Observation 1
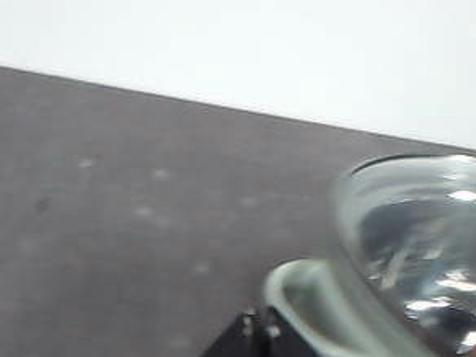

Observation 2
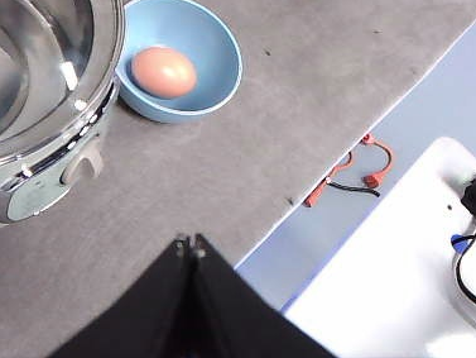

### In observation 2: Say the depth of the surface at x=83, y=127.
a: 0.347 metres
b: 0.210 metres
a

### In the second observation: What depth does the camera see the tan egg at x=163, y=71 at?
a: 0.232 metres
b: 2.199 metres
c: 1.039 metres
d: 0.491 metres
d

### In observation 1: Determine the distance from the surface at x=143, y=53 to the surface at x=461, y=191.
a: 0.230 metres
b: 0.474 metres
b

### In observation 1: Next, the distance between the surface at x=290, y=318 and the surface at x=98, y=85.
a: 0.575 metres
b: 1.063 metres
a

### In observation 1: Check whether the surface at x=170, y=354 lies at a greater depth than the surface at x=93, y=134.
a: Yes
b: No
b

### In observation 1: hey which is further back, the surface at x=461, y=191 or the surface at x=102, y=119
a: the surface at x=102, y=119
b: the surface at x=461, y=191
a

